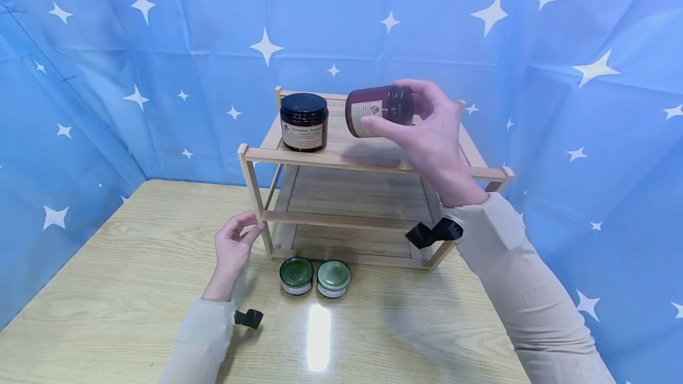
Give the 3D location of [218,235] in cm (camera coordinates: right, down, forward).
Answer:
(-18.6, 7.8, 40.5)

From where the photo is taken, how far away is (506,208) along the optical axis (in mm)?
233

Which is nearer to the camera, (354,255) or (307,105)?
(307,105)

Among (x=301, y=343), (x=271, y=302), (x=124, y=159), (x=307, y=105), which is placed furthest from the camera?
(x=124, y=159)

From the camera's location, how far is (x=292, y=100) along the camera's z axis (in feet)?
1.00

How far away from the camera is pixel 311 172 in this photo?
513 mm

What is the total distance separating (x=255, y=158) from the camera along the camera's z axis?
31.9cm

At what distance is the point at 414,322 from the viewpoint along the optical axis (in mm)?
452

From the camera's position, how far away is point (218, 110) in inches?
21.67

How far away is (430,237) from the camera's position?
0.907ft

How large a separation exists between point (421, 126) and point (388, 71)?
29.2 cm

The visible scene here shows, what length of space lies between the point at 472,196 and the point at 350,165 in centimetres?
13.8

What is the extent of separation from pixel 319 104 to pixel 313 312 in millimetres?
389

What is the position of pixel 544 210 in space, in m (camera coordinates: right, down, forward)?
(0.462, 0.045, 0.552)

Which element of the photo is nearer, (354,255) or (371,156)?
(371,156)

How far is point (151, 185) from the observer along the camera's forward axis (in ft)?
2.19

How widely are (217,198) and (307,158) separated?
42.8 centimetres

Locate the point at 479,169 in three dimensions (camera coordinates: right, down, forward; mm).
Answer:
(187, -32, 326)

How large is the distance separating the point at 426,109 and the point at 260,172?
0.47 metres

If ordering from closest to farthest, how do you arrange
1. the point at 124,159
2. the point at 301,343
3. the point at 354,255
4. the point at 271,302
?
the point at 301,343, the point at 271,302, the point at 354,255, the point at 124,159

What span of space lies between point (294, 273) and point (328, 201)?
158mm

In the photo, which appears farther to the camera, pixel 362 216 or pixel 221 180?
pixel 221 180

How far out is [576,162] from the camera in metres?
0.48
